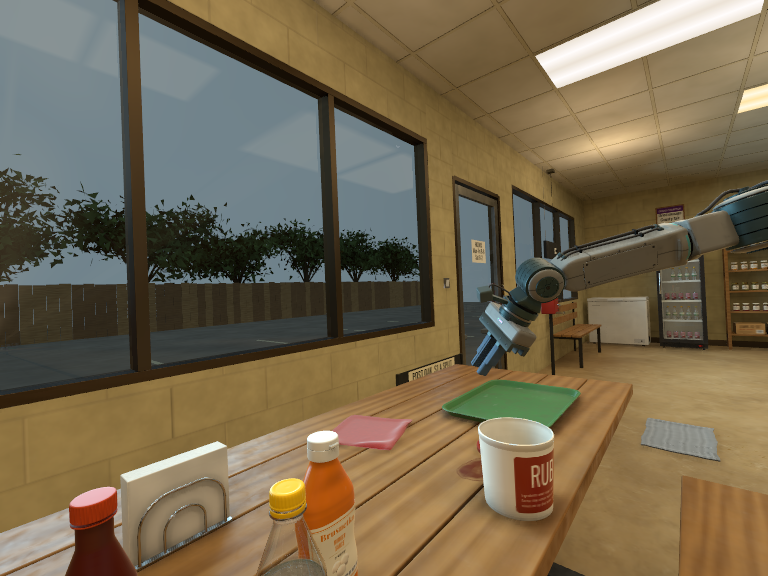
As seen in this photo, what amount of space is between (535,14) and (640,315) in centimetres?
568.2

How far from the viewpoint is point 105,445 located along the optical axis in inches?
48.21

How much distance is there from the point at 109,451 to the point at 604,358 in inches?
233.61

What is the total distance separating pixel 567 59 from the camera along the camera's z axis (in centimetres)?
261.7

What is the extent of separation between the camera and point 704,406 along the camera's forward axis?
3174mm

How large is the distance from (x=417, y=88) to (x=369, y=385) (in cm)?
226.1

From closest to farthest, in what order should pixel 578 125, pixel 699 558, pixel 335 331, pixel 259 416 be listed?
pixel 699 558
pixel 259 416
pixel 335 331
pixel 578 125

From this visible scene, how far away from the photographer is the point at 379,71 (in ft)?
7.973

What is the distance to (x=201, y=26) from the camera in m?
1.530

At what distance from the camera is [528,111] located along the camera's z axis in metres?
3.395

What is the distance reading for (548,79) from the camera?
9.424 ft

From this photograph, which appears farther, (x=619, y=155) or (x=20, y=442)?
(x=619, y=155)

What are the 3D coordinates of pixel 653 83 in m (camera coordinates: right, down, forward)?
(2.271, -1.724, 3.003)

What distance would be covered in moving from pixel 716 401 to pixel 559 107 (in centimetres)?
308.9

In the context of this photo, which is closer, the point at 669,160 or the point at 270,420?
the point at 270,420

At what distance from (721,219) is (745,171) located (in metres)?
7.434

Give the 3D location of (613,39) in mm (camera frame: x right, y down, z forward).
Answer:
(1560, -1689, 2422)

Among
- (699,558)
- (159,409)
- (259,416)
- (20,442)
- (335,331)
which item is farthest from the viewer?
(335,331)

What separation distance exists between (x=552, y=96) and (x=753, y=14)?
123.1 cm

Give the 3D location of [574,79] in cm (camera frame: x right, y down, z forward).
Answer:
(153.9, -168.4, 287.8)

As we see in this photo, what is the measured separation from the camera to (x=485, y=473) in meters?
0.630

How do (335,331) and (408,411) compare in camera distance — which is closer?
(408,411)

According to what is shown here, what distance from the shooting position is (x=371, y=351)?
2.262 m
